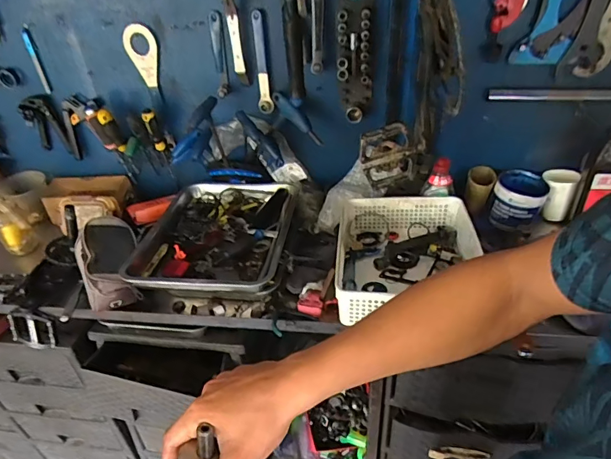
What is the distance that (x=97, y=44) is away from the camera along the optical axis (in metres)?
0.968

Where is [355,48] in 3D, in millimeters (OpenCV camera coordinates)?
(94, -348, 900)

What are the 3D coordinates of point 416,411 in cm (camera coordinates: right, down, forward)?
(22.9, 38.0, 89.6)

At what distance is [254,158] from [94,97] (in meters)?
0.403

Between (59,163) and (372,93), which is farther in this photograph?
(59,163)

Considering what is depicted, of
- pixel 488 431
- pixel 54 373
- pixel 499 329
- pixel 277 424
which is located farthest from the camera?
pixel 54 373

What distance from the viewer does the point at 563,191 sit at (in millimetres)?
952

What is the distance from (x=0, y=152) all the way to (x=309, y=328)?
0.950 m

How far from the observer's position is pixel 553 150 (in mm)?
968

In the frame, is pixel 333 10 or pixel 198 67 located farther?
pixel 198 67

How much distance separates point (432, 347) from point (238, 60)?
0.756 metres

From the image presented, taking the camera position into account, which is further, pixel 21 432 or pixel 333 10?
pixel 21 432

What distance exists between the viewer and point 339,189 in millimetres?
977

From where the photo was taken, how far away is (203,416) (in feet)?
1.196

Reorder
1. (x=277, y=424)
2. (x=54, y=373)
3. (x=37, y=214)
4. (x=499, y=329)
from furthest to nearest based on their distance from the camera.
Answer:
(x=37, y=214) > (x=54, y=373) > (x=499, y=329) > (x=277, y=424)

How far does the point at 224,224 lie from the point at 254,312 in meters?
0.258

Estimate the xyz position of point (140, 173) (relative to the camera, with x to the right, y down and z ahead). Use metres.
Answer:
(-0.432, -0.142, 1.124)

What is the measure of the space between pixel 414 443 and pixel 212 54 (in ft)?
3.072

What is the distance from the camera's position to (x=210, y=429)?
0.362 m

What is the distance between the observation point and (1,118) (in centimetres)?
107.0

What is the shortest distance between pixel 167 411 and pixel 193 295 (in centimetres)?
24.1

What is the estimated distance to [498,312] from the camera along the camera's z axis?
1.277 feet

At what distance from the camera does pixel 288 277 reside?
2.861 feet
